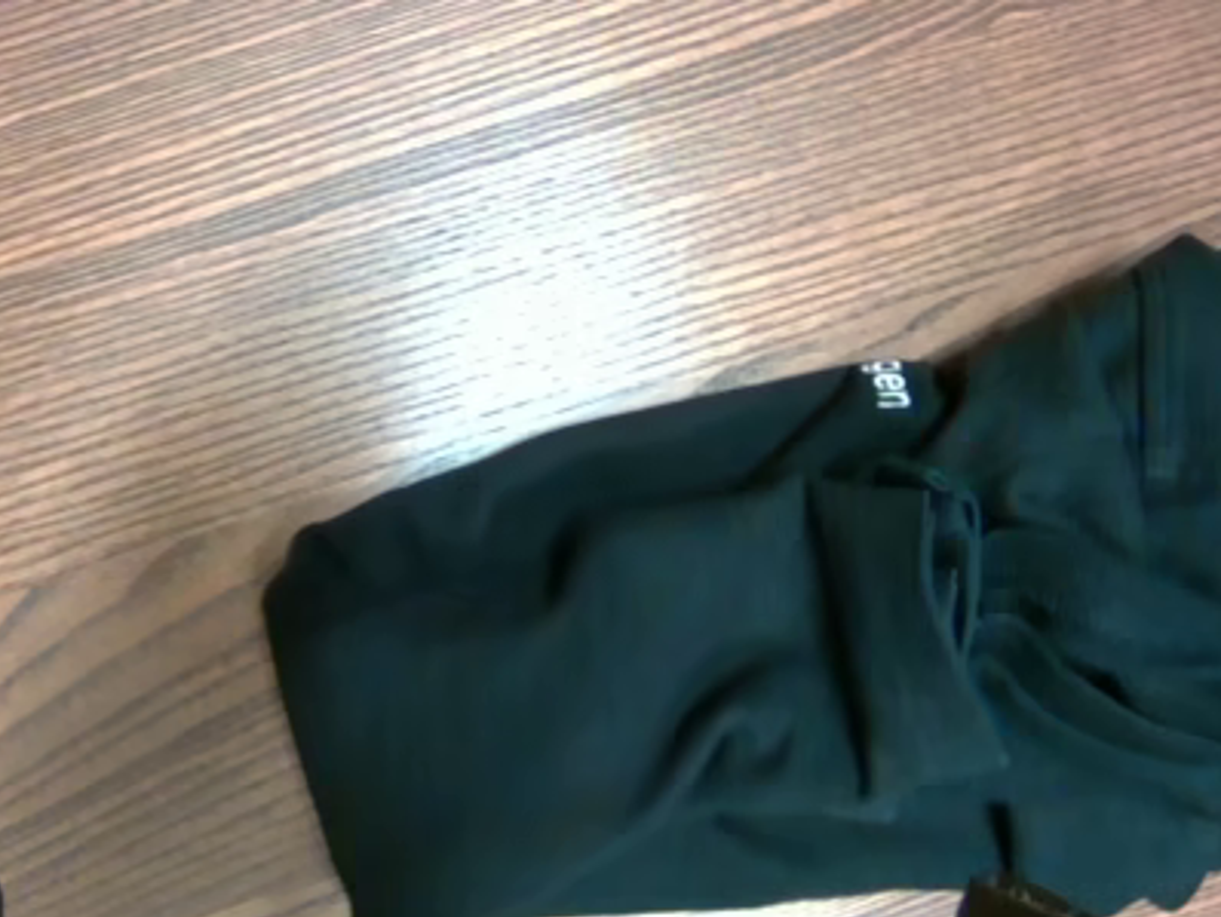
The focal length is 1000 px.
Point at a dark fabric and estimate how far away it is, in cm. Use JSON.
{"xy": [817, 639], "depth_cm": 28.1}
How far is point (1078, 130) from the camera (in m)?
0.327
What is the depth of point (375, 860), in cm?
30.1
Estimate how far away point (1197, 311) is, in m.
0.284
